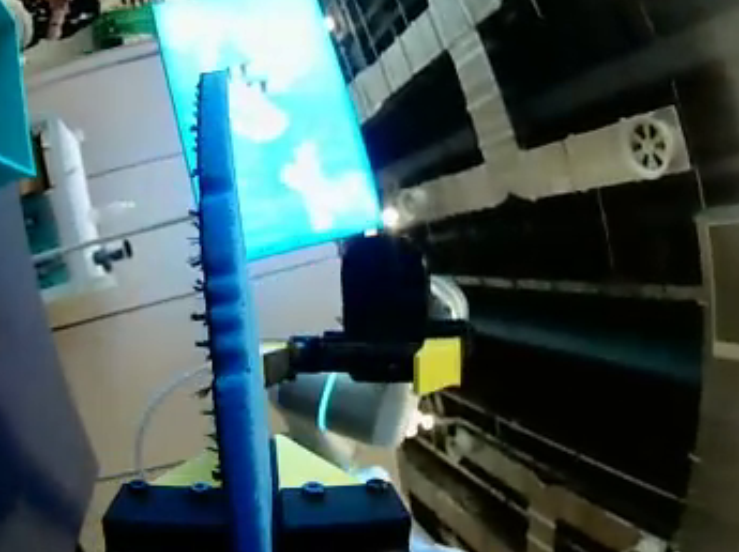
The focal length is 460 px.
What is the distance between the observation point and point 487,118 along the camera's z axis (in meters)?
5.07

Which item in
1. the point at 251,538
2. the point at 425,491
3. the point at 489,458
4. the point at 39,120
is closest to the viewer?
the point at 251,538

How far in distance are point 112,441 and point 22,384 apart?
5.241ft

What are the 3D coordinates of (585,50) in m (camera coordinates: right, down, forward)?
(2.281, -2.138, 3.736)

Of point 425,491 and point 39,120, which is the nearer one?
point 39,120

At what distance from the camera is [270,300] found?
2262mm

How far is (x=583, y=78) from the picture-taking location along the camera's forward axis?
3.88m

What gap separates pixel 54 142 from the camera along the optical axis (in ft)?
4.95

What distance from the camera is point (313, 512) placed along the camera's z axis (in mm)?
74

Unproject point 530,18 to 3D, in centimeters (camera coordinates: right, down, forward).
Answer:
(189.1, -267.8, 410.8)

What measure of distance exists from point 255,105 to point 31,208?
3.579 ft

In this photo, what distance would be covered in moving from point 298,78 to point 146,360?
1.51m

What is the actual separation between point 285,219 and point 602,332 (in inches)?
169.19

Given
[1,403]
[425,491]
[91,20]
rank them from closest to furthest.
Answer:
[1,403], [91,20], [425,491]

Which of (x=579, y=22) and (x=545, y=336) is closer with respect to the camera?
(x=579, y=22)

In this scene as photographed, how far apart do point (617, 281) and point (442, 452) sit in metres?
4.16

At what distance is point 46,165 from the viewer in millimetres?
1553

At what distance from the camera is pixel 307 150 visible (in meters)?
1.56

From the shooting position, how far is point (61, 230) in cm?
158.3

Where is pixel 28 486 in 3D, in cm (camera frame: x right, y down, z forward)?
(-49.8, 33.9, 49.4)

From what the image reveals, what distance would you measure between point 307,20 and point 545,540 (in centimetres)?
667.6

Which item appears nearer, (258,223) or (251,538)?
(251,538)

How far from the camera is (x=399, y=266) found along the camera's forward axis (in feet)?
1.11
